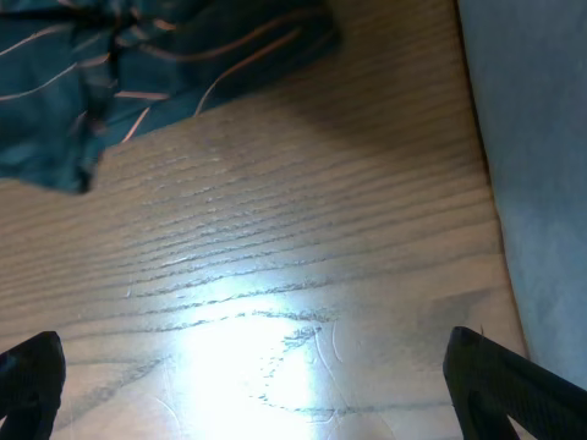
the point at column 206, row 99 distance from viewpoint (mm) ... 174
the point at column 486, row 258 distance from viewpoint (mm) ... 188
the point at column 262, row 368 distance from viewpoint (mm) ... 199
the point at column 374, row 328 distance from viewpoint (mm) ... 195
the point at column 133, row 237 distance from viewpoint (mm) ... 186
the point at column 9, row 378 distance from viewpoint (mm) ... 71
